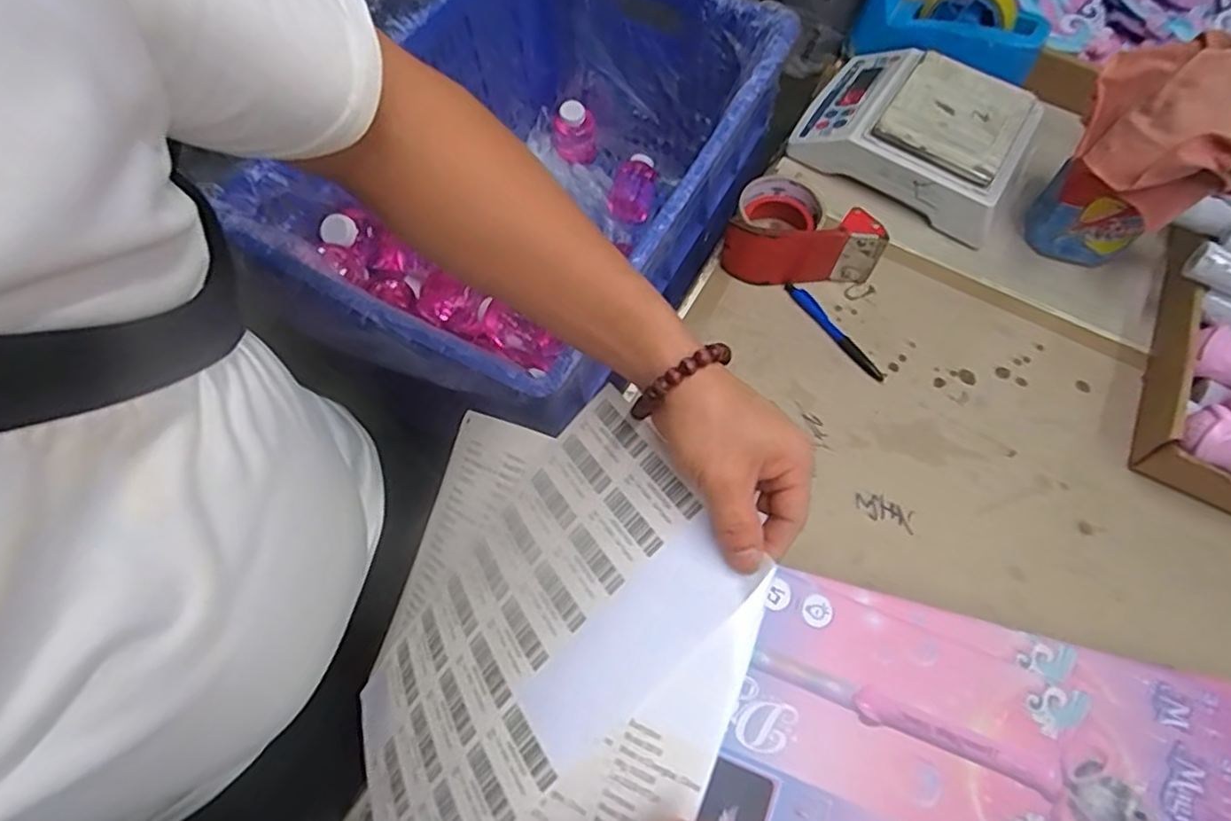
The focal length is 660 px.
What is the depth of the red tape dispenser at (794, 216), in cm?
63.6
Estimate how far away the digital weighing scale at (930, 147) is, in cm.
72.4
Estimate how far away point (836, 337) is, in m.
0.620
